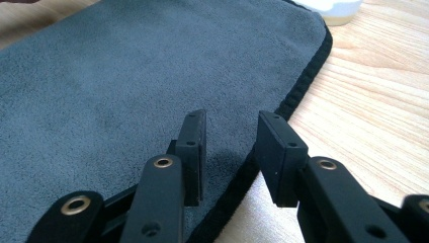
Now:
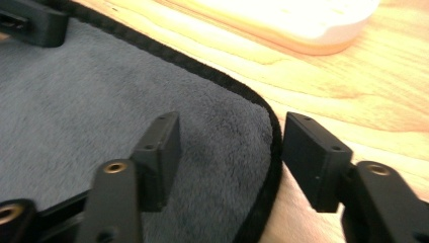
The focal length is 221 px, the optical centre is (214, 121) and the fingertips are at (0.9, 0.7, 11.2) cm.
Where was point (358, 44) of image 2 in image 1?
[354, 22]
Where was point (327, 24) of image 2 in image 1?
[334, 1]
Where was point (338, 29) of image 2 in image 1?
[341, 5]
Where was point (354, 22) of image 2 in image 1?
[352, 1]
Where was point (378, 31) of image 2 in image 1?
[367, 17]
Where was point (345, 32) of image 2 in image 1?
[346, 8]
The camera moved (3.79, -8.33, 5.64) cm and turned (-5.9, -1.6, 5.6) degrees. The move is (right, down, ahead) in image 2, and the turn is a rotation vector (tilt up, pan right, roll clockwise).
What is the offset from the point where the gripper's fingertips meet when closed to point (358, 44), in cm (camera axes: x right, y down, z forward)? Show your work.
Match in image 1: (354, 22)
Lens distortion: small
Without the rotation = (354, 22) rotated by (5.9, 1.6, -5.6) degrees = (359, -24)
Parallax in y = -24 - 44 = -68 px
Pixels from centre = -24 - 121 = -145 px
Depth = (focal length × move down - pixels from centre × move ahead) / parallax = (221 × (-8.33) - (-145) × 5.64) / (-68) = (-1840.93 - (-817.8)) / (-68) = -1023.13 / (-68) = 15.0 cm
Right of the camera = (x - centre x) × depth / focal length = (358 - 214) × 15.0 / 221 = 9.8 cm
Down from the camera = (y - centre y) × depth / focal length = (44 - 121) × 15.0 / 221 = -5.2 cm
Offset = (right, down, depth) - fingertips = (9.8, -5.2, 15.0) - (0.9, 0.7, 11.2) = (8.9, -5.9, 3.8) cm
Between the fingers? no
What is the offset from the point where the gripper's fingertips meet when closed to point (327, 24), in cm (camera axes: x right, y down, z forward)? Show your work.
Match in image 1: (334, 1)
Lens distortion: small
Without the rotation = (334, 1) rotated by (5.9, 1.6, -5.6) degrees = (336, -45)
Parallax in y = -45 - 24 = -69 px
Pixels from centre = -45 - 121 = -166 px
Depth = (focal length × move down - pixels from centre × move ahead) / parallax = (221 × (-8.33) - (-166) × 5.64) / (-69) = (-1840.93 - (-936.24)) / (-69) = -904.69 / (-69) = 13.1 cm
Right of the camera = (x - centre x) × depth / focal length = (327 - 214) × 13.1 / 221 = 6.7 cm
Down from the camera = (y - centre y) × depth / focal length = (24 - 121) × 13.1 / 221 = -5.7 cm
Offset = (right, down, depth) - fingertips = (6.7, -5.7, 13.1) - (0.9, 0.7, 11.2) = (5.8, -6.4, 1.9) cm
Between the fingers? no
